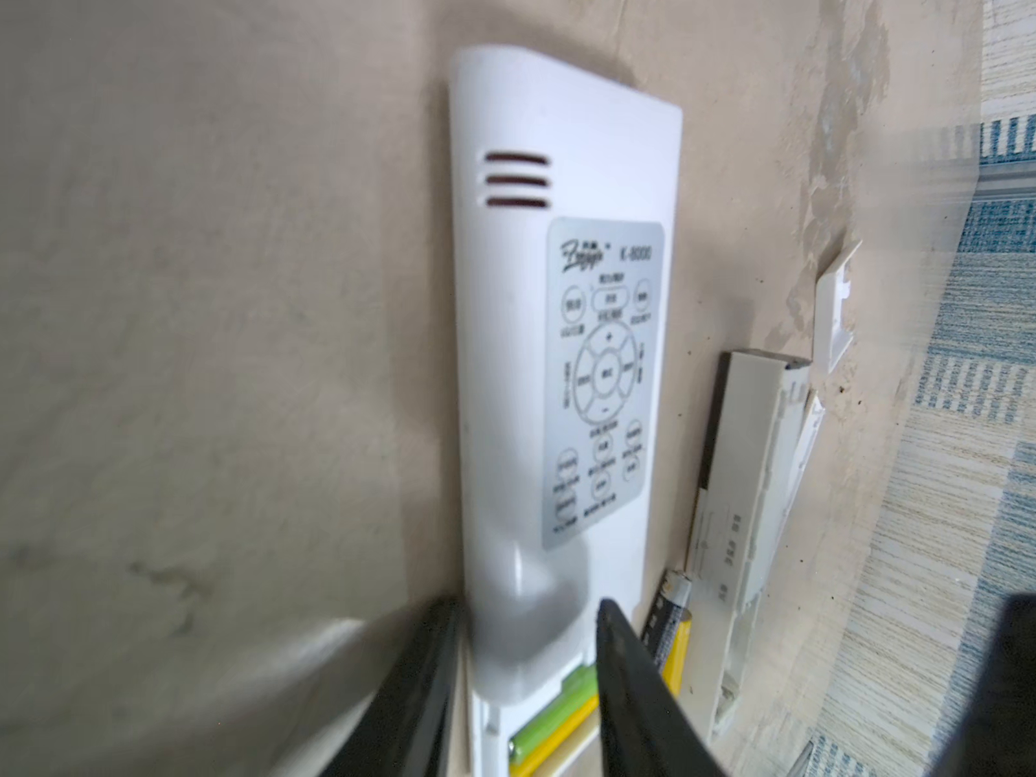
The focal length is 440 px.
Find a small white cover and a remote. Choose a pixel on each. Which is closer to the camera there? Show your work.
Small white cover: pixel (834, 309), depth ~ 22.2 cm
Remote: pixel (565, 377), depth ~ 8.2 cm
Compare the depths: 8.2 < 22.2
Answer: remote
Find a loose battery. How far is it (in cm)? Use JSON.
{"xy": [669, 621], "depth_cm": 15.9}
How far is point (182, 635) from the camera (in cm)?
6.3
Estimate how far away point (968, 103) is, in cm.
40.2
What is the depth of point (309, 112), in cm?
6.1
